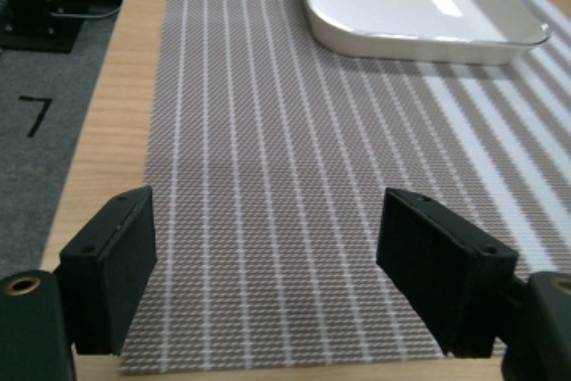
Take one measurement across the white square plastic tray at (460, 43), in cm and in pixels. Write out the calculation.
Physical size ≈ 15.0 cm
Opposite edges: (313, 32), (549, 32)
Size in pixels = 549 − 313 = 236 px
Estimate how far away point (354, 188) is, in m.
0.148
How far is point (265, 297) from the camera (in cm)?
11.8
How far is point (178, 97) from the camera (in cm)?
16.9
